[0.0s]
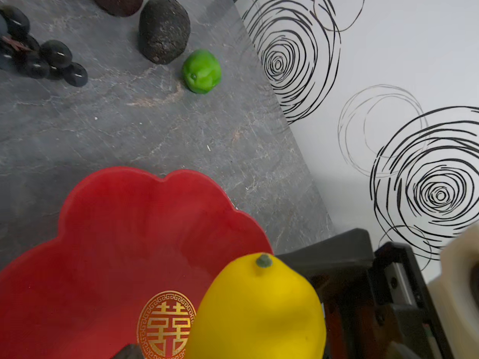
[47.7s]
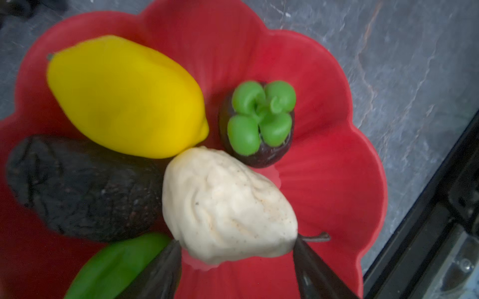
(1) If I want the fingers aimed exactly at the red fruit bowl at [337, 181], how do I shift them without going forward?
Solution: 3.2 inches right, 0.3 inches up
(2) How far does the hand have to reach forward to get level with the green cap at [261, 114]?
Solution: Approximately 1.5 inches
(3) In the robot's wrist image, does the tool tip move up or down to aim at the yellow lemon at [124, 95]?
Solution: Up
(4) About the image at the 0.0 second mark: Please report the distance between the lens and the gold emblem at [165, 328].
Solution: Approximately 8.9 inches
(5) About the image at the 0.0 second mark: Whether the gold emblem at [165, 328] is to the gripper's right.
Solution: Nope
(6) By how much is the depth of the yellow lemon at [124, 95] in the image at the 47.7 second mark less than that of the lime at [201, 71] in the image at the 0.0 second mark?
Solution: 10.4 inches
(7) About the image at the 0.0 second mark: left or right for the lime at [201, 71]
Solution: Left
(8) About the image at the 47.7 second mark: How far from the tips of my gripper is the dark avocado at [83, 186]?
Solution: Approximately 3.5 inches
